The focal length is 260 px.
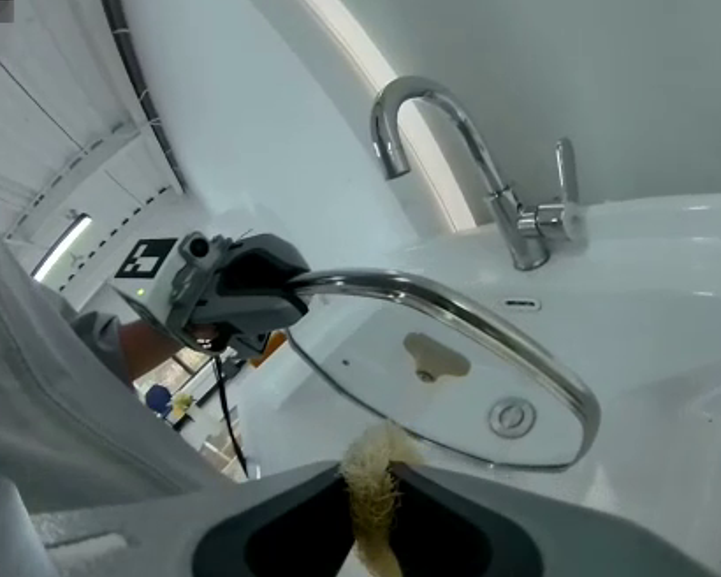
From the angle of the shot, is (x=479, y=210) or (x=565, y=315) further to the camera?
(x=479, y=210)

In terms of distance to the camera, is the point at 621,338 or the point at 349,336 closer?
the point at 621,338

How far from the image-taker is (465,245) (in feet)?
1.462

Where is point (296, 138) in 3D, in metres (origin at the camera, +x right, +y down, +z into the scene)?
(-0.168, -0.396, 0.664)

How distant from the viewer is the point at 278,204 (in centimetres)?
111.9

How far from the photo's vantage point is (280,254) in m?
0.220

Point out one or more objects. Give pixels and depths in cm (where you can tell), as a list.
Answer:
- tap (477, 150): 27.2 cm
- glass lid (400, 391)

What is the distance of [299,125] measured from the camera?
61.7 centimetres

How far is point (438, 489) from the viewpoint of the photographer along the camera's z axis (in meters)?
0.067

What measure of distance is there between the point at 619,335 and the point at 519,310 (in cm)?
12.5

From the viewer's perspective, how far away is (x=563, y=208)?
23.0cm

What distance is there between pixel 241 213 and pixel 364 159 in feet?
3.518

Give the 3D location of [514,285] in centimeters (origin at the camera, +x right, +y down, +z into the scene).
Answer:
(19.4, -0.8, 30.9)

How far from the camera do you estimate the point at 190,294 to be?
0.713 ft

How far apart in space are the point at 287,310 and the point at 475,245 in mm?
355

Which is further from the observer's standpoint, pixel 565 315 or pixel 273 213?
pixel 273 213

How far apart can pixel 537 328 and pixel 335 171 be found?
555 mm

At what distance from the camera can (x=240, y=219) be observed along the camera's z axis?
1362mm
